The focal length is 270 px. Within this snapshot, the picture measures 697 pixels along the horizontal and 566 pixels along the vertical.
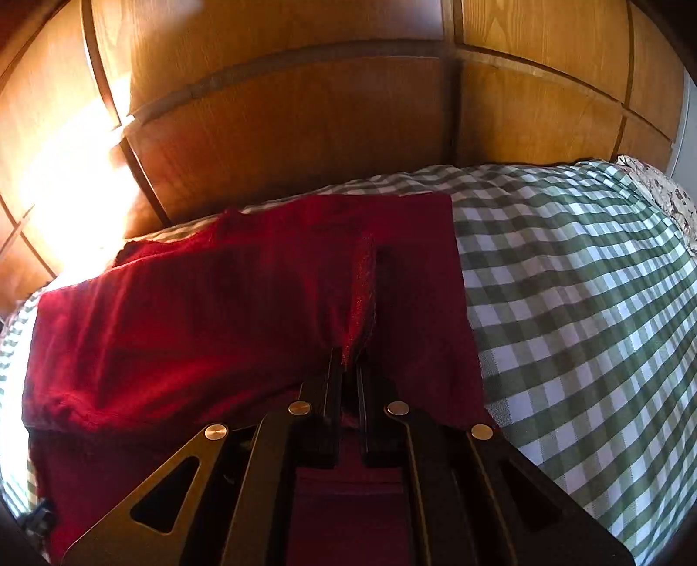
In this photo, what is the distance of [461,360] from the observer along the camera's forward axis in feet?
0.370

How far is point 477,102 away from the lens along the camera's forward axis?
0.237 metres

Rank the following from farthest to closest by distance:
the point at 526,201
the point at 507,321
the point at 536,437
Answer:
the point at 526,201, the point at 507,321, the point at 536,437

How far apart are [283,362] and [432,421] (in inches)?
2.86

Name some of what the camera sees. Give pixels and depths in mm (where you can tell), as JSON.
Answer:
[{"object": "panels", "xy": [306, 121], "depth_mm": 235}, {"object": "checked cloth", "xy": [587, 304]}, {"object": "floral-printed fabric", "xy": [662, 200]}, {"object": "garment", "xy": [174, 331], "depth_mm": 125}]

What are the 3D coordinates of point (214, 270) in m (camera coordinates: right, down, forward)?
(-0.077, -0.010, 0.141)

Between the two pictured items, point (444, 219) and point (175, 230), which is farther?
point (175, 230)

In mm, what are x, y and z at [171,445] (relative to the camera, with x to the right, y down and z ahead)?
(-88, 79, 94)

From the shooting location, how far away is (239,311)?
13.0 cm

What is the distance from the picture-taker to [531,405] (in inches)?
4.19

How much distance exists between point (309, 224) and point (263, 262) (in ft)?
0.142

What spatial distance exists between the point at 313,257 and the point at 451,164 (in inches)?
10.27

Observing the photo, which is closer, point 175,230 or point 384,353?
point 384,353

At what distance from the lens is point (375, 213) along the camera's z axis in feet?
0.550

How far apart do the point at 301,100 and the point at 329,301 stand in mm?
216

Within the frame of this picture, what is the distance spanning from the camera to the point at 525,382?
0.115 metres

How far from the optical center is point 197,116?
0.656ft

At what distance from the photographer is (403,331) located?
0.119 meters
